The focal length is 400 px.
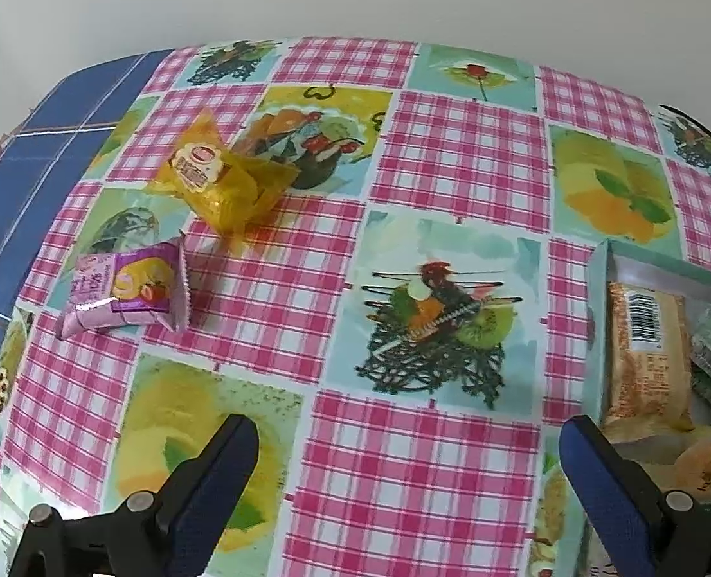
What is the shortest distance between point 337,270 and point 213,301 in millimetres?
82

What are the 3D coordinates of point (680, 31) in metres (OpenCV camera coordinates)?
(0.310, -0.271, 0.229)

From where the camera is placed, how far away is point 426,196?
259 millimetres

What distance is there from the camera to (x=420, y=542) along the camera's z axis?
0.553 feet

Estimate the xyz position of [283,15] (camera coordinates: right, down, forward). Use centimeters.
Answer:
(-9.0, -30.2, 35.7)

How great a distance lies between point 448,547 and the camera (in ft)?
0.543

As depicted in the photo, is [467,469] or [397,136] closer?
[467,469]

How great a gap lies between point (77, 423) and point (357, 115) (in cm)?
31.0

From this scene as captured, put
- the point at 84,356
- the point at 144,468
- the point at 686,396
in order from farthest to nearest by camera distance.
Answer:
the point at 84,356 > the point at 144,468 > the point at 686,396

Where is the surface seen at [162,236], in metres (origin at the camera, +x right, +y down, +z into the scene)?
(-0.145, -0.039, 0.269)

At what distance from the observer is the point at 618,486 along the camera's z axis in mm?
65

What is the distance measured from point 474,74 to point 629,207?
0.604 ft

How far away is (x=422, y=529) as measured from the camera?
17.2 centimetres

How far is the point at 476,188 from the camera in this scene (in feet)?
0.848

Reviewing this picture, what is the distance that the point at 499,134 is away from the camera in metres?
0.280

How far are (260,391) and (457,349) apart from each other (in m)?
0.113

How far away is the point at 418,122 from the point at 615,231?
0.564 feet

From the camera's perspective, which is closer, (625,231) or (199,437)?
(199,437)

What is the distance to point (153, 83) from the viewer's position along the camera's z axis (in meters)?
0.367

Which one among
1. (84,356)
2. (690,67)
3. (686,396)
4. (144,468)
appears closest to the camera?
(686,396)

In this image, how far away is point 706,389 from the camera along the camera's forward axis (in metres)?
0.166

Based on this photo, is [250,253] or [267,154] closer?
[250,253]

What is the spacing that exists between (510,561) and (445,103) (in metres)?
0.331
